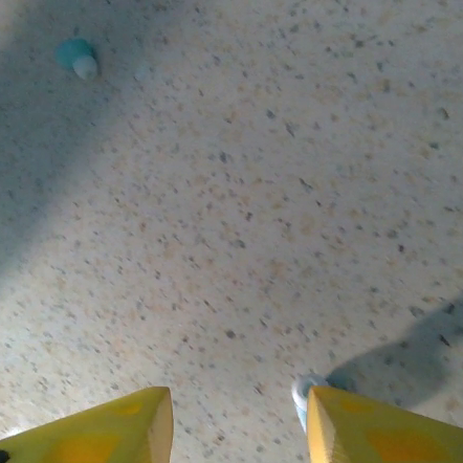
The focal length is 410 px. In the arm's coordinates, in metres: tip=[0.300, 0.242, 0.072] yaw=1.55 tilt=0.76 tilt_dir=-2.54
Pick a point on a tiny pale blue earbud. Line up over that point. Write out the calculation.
Tiny pale blue earbud: at (74, 54)
Spot straight below the gripper: (323, 372)
Error right in the image ≈ -0.123 m
Error up in the image ≈ 0.156 m
Image right, in the arm's axes = (cos(yaw), sin(yaw)) = (cos(1.55), sin(1.55)) = (0.021, 1.000)
Image up, in the arm's axes = (-sin(yaw), cos(yaw)) = (-1.000, 0.021)
Move = error right × image right + error up × image up = -0.123 × (0.021, 1.000) + 0.156 × (-1.000, 0.021) = (-0.159, -0.120) m
Target = tip + move = (0.300, 0.242) + (-0.159, -0.120) = (0.141, 0.122) m
Distance to move = √((-0.159)² + (-0.120)²) = 0.199 m
Already lined up (within 0.02 m)? 0.199 ≥ 0.02, so no
